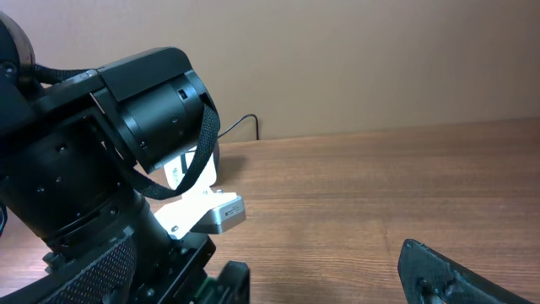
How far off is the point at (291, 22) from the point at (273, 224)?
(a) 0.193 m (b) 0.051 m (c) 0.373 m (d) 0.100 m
c
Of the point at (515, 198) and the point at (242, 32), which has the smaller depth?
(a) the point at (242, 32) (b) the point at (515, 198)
b
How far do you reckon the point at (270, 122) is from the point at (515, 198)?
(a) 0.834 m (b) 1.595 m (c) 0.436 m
c
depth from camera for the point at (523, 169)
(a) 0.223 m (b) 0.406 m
b
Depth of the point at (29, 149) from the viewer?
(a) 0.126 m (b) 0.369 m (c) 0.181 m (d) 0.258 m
a
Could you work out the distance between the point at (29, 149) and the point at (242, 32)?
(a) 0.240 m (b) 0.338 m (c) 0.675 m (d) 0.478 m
d
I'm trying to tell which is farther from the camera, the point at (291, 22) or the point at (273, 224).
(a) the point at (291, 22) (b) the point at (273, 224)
a
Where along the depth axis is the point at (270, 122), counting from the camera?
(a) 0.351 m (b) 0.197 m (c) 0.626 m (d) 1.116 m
c
